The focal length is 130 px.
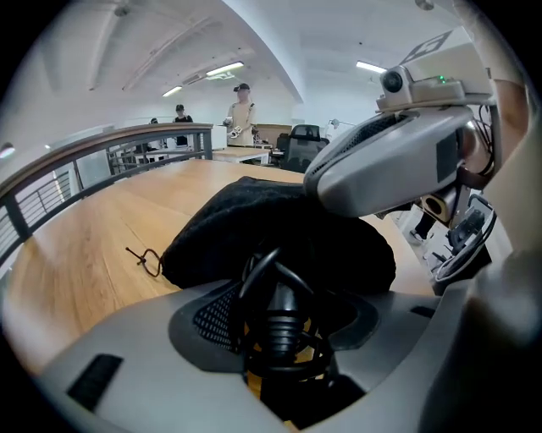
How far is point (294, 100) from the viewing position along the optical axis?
9.889 ft

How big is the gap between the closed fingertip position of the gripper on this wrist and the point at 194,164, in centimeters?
67.2

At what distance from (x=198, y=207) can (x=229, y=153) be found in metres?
1.029

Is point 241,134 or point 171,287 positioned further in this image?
point 241,134

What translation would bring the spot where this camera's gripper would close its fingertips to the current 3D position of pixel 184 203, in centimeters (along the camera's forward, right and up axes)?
(12.9, -19.1, 7.9)

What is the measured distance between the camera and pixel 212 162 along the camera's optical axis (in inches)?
23.86

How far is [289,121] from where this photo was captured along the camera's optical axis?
11.348ft

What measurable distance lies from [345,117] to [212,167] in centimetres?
410.9

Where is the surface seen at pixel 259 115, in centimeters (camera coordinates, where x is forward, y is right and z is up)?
(361.5, -38.3, 335.0)

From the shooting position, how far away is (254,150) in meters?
1.532

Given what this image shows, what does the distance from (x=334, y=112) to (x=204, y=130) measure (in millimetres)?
3782

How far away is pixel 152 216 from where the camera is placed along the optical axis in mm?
188

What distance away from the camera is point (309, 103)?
2.897 meters

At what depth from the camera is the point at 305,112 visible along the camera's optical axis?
3.072 meters

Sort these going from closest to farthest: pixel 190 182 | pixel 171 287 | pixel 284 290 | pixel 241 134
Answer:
pixel 284 290, pixel 171 287, pixel 190 182, pixel 241 134

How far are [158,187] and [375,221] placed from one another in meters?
0.585

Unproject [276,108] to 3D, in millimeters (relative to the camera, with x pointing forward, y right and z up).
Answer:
(3359, 172, 3403)

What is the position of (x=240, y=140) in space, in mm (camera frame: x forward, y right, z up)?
(1679, -438, 1091)

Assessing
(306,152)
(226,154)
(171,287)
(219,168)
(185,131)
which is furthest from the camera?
(306,152)

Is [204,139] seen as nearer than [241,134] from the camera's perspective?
Yes

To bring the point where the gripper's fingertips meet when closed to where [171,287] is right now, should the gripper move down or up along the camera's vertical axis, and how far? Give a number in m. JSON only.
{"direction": "down", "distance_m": 0.020}

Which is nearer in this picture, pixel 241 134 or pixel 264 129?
pixel 241 134

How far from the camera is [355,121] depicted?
2.694 metres

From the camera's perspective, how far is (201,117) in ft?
13.116

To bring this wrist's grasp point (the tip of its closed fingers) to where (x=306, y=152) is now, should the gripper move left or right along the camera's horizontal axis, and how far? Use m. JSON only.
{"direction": "right", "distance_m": 0.385}

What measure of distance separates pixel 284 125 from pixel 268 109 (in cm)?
77.5

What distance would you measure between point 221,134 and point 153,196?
1.338 meters
